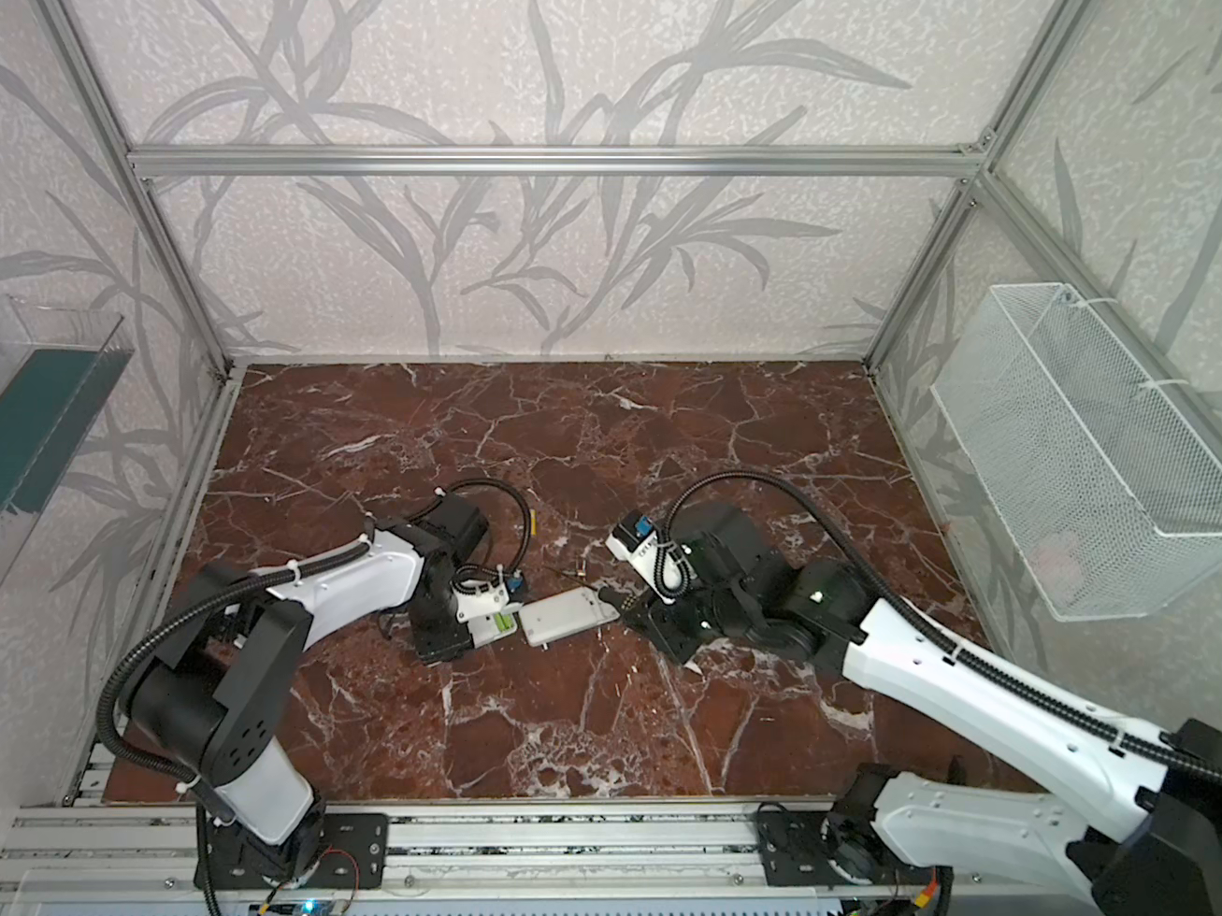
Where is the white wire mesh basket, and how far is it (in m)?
(1105, 494), 0.651 m
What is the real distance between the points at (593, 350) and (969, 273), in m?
0.603
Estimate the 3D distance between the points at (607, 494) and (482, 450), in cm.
21.4
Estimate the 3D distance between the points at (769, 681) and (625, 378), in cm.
55.7
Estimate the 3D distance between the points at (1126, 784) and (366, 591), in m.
0.532
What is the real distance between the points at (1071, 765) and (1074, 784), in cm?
1.5
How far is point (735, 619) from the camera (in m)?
0.587
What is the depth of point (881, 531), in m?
1.029
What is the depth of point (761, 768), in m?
0.817
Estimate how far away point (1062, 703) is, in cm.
45.1
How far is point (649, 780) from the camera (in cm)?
80.9
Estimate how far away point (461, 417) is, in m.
1.171
